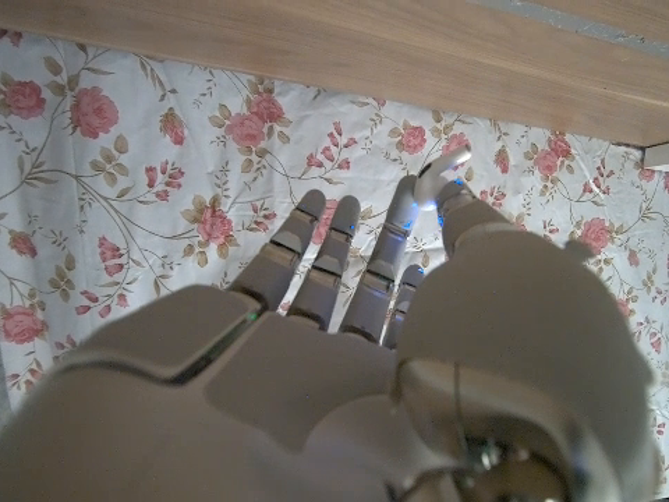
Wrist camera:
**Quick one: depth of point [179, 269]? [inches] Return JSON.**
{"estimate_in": 22.5}

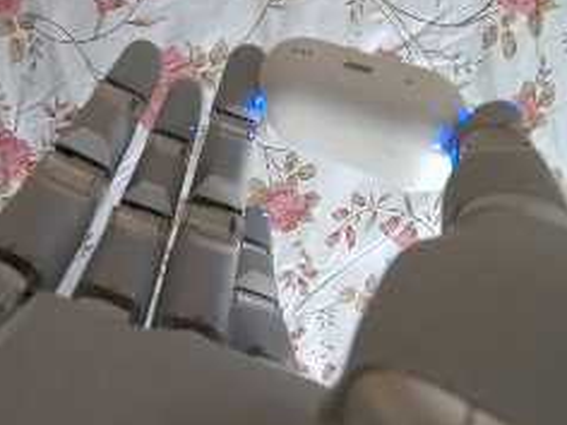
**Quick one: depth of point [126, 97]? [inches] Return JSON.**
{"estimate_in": 5.7}

